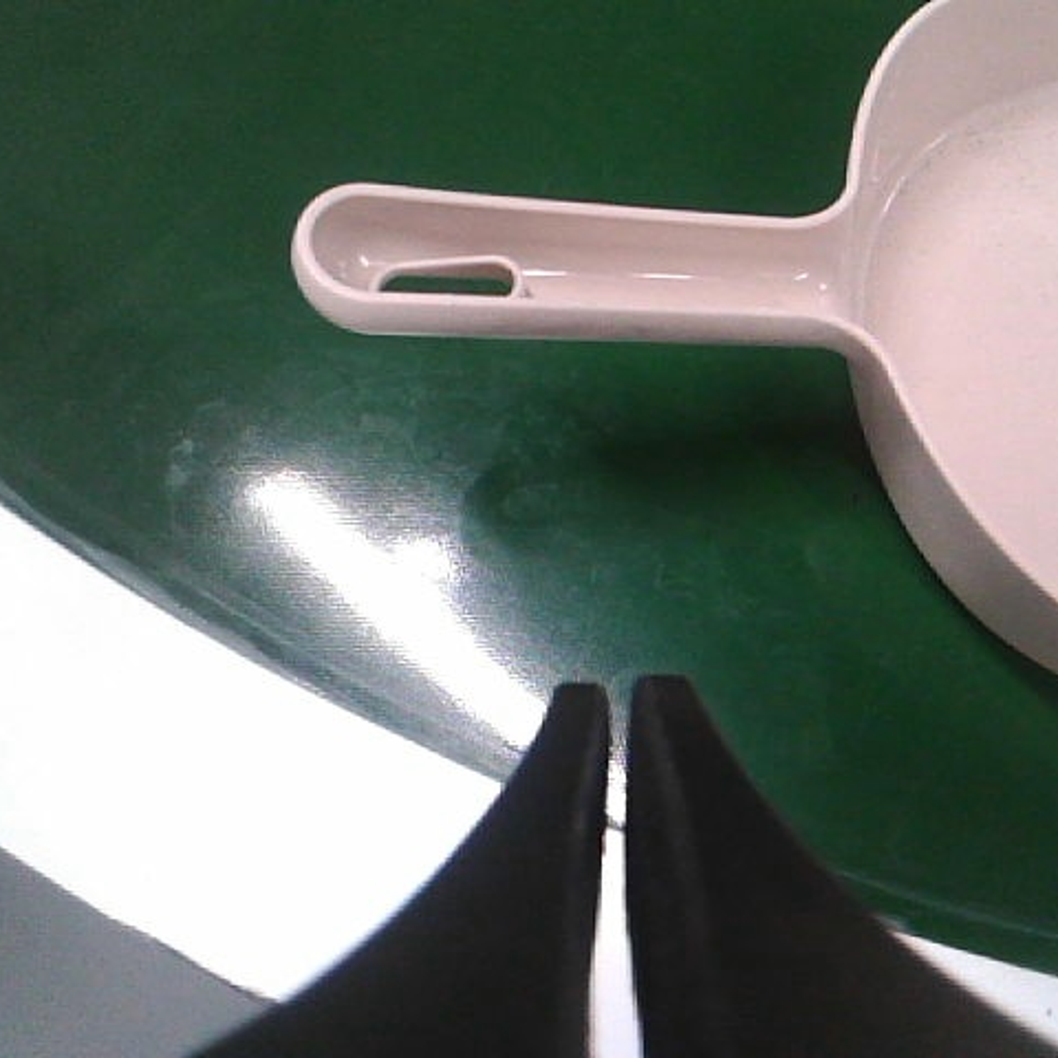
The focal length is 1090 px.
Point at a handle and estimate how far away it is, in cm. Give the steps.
Pixel: (389, 258)
Opposite edges: (293, 254), (834, 281)
Apparent size = √((834 − 293)² + (281 − 254)²) = 542 px
Real size ≈ 11.9 cm
Distance = focal length × real size / apparent size = 1090 × 11.9 / 542 = 23.9 cm
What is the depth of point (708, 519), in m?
0.299
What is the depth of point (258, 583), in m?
0.294
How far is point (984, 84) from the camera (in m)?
0.323
